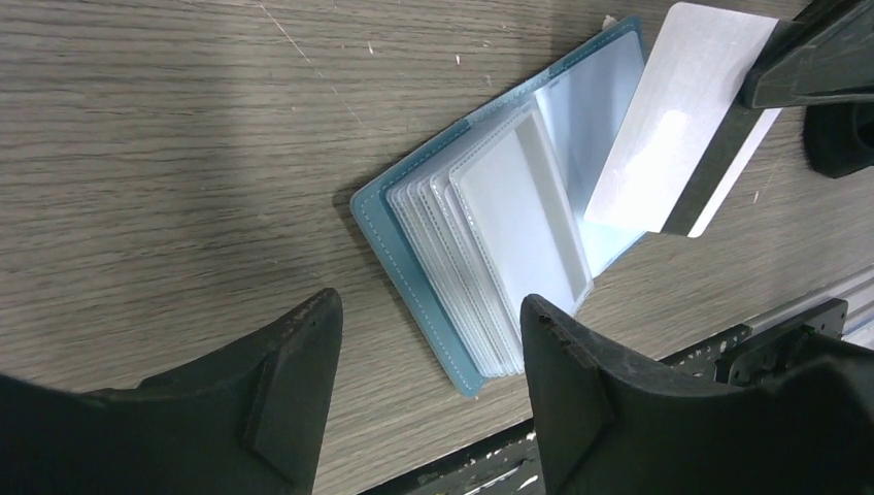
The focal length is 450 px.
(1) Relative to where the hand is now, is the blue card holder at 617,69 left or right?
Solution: right
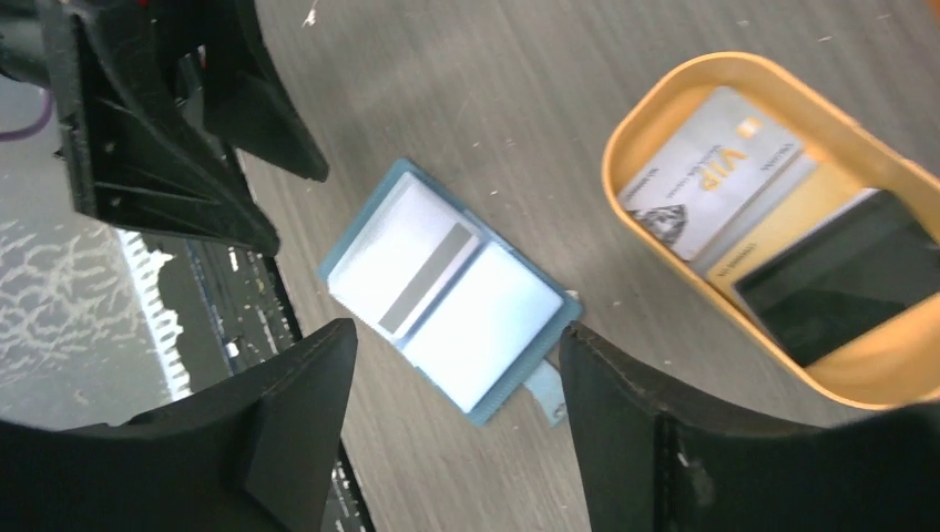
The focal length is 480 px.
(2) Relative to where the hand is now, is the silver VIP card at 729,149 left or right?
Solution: right
